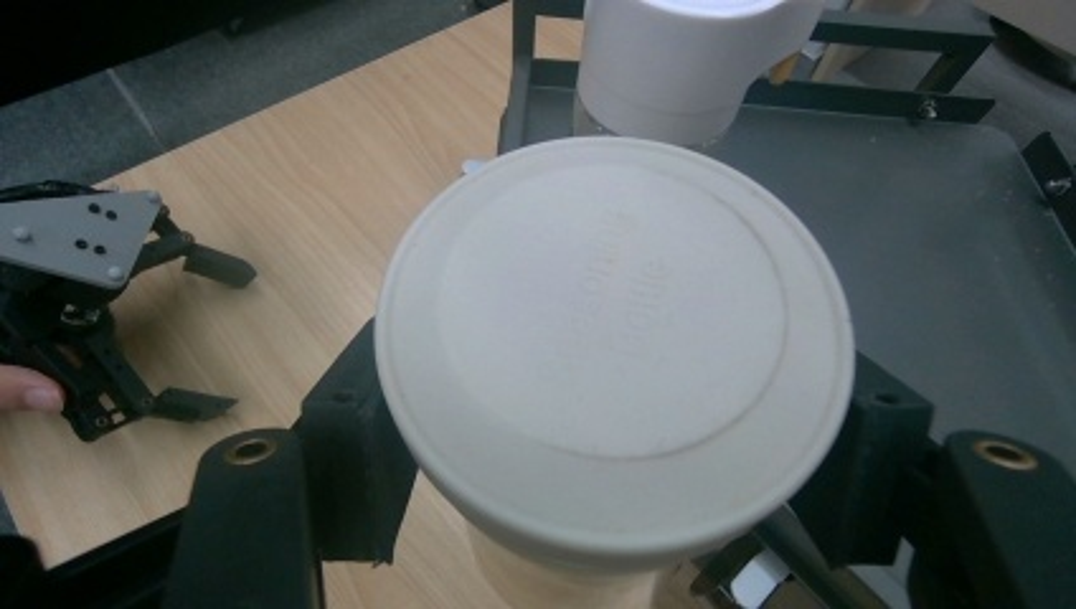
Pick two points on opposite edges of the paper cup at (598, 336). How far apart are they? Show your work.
Real size ~ 6.2 cm
Edge pixels: (477, 169), (741, 532)
Size in the image = sqrt((741 - 477)**2 + (532 - 169)**2) = 449 px
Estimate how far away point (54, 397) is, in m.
0.261
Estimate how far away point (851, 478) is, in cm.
7.4
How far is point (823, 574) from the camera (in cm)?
18.9
